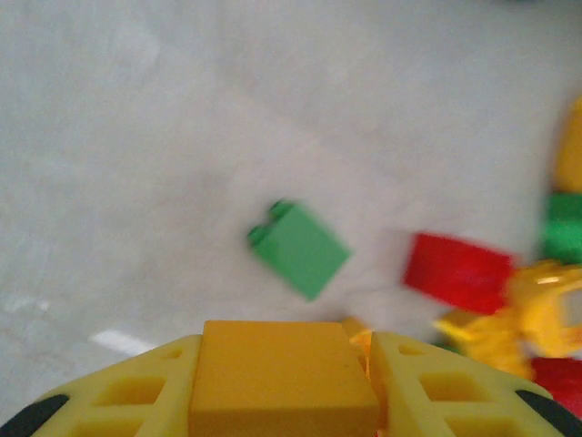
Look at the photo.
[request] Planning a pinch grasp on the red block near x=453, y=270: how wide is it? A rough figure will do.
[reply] 3 cm.
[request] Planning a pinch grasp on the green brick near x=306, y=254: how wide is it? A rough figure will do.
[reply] 4 cm.
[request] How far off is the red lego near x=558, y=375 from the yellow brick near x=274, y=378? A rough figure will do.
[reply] 21 cm.
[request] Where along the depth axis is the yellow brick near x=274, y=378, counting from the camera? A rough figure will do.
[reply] 7 cm.
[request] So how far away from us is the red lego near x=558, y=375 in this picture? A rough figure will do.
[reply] 20 cm.
